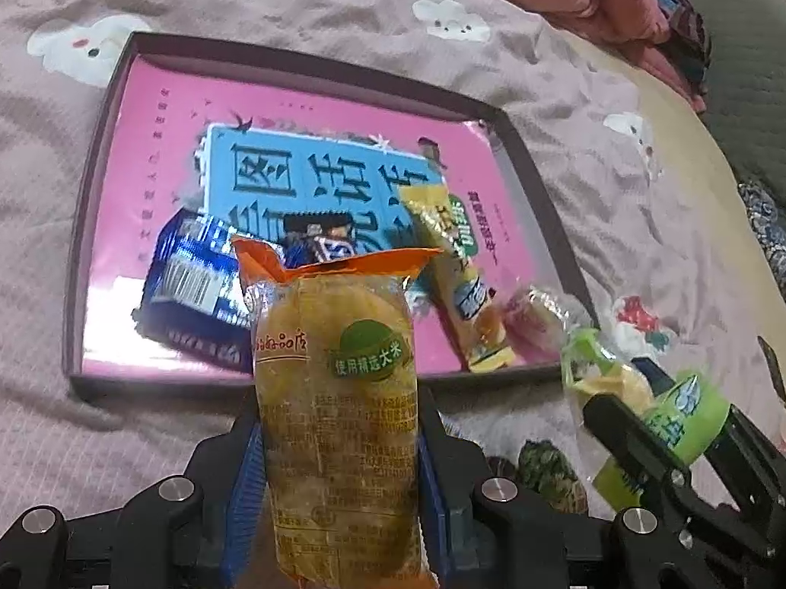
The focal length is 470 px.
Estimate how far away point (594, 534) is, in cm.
6.6
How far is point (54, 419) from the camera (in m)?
0.154
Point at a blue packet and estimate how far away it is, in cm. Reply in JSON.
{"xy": [194, 309], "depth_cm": 18.8}
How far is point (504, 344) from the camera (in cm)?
25.8
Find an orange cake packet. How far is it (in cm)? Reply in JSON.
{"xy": [334, 364], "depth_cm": 9.4}
